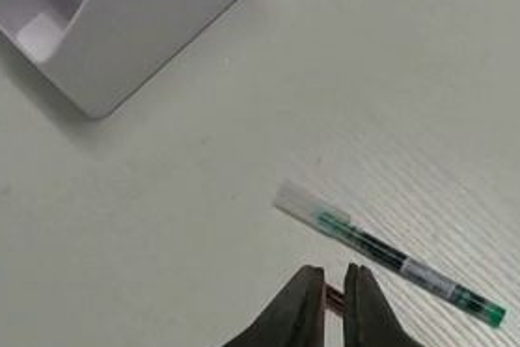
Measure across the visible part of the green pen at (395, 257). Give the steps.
True size ≈ 14.0 cm
Opposite edges: (280, 192), (502, 318)
Size in the image = √((502 - 280)² + (318 - 192)²) = 255 px
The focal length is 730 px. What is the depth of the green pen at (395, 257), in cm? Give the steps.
Depth = focal length × true size / size in the image = 730 × 14.0 / 255 = 40.1 cm
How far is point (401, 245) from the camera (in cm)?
39.9
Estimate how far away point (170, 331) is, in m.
0.394
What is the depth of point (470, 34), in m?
0.442
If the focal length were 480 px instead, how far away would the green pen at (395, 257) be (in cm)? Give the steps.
Depth = focal length × true size / size in the image = 480 × 14.0 / 255 = 26.4 cm
